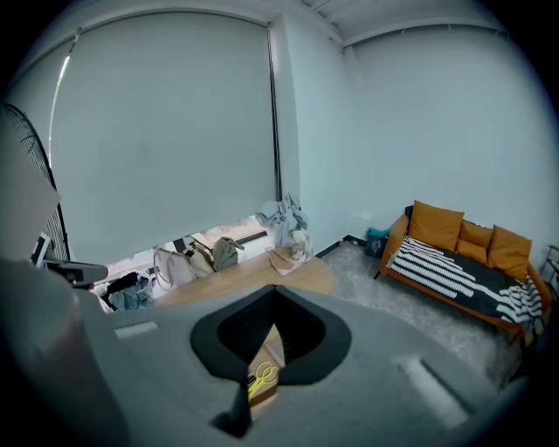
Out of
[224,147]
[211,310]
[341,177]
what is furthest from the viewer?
[341,177]

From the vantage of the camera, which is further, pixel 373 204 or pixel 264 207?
pixel 373 204

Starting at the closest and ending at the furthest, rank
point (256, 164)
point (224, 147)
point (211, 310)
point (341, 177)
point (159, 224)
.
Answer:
1. point (211, 310)
2. point (159, 224)
3. point (224, 147)
4. point (256, 164)
5. point (341, 177)

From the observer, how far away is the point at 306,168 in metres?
0.965

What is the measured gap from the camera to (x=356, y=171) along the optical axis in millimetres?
1395

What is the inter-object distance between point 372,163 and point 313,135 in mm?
845

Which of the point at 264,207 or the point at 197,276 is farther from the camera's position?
the point at 264,207

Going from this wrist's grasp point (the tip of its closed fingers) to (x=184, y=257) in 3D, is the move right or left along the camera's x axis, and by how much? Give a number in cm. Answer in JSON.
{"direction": "left", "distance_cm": 48.8}

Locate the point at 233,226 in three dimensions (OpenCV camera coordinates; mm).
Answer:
(-400, 49, 1196)

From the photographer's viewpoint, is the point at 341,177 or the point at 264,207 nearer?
the point at 264,207

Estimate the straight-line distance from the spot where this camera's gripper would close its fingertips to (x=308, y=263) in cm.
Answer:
71.7

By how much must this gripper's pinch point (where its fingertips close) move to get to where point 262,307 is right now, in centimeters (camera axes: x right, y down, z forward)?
(-0.3, 1.0, -2.0)

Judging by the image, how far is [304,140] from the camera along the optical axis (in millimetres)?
878

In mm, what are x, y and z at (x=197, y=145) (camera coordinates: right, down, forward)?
(-505, -487, 707)

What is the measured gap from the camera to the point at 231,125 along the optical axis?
783mm

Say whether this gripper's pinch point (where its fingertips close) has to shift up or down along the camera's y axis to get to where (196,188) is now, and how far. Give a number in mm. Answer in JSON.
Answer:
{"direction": "up", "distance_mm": 273}

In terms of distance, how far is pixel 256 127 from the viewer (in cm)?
89.5

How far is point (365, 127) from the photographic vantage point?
3.672 feet

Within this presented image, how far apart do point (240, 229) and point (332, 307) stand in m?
1.239

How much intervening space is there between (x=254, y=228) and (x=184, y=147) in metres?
0.905

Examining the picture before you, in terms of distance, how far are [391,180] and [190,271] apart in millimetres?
1920

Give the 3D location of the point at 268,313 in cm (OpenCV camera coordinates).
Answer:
(-0.6, 7.4, 9.4)

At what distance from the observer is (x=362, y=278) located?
1.092 metres

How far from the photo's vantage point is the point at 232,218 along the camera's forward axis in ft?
3.344

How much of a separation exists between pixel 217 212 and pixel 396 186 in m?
1.740

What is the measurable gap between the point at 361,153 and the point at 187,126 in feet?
5.488

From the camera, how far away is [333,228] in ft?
4.805
